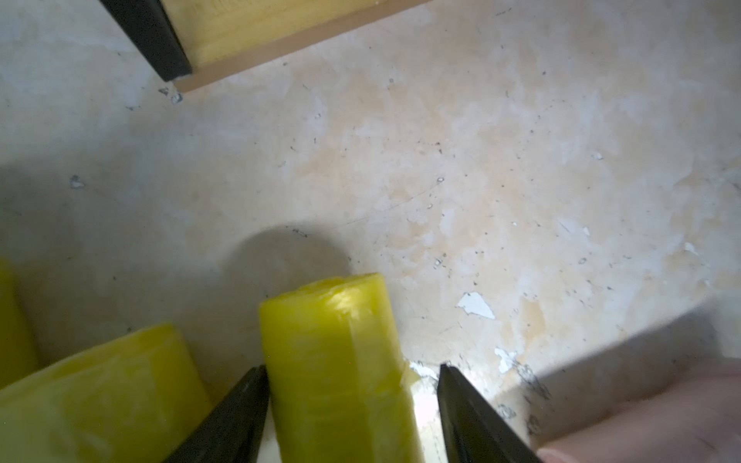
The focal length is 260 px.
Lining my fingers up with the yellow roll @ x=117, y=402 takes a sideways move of 7.0 cm to the left.
